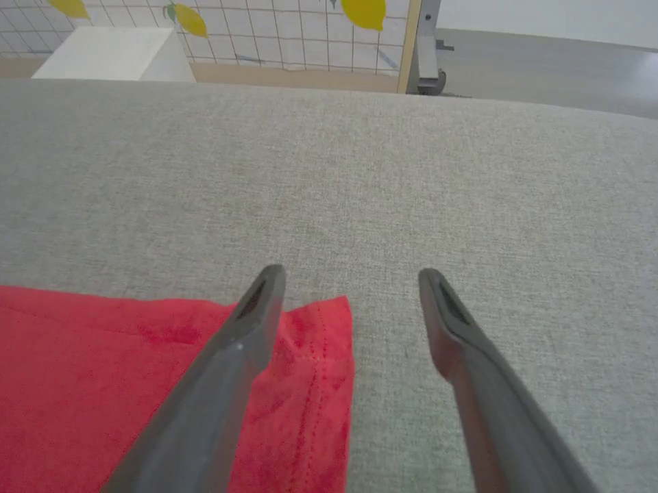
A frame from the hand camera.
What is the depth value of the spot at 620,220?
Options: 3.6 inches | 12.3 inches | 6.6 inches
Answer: 6.6 inches
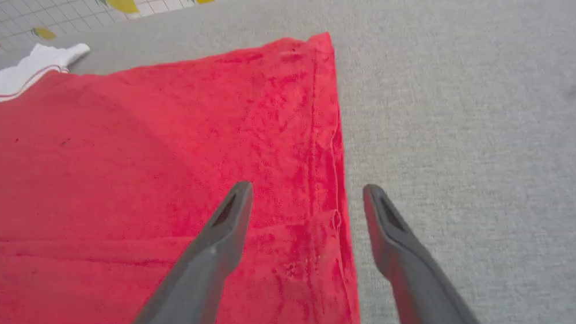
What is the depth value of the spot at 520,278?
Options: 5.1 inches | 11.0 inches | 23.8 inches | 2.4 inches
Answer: 5.1 inches
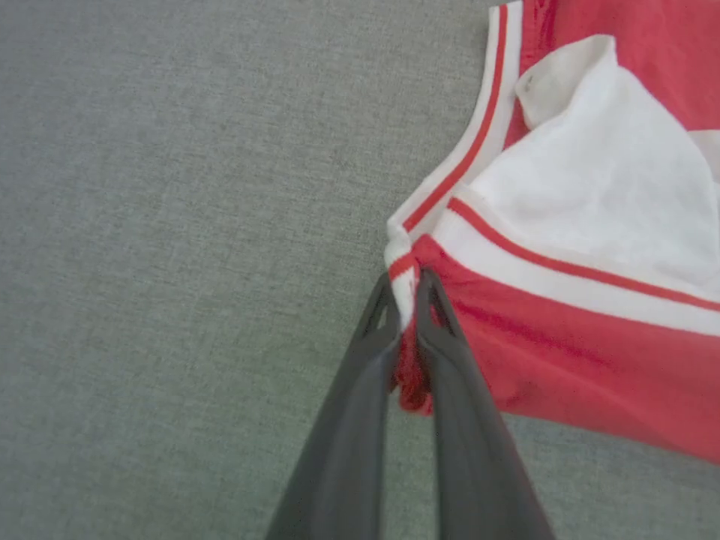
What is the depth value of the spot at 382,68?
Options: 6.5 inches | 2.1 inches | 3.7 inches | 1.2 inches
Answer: 6.5 inches
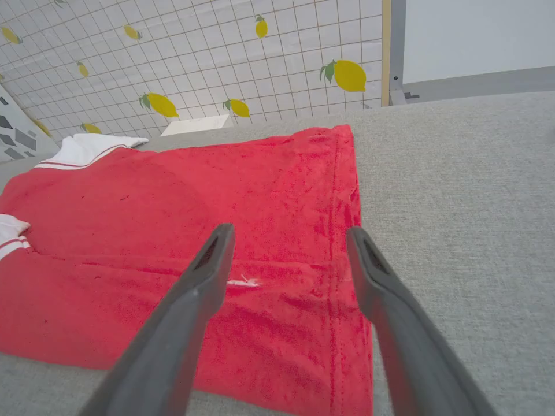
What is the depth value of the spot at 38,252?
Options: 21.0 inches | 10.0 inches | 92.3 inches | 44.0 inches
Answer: 10.0 inches
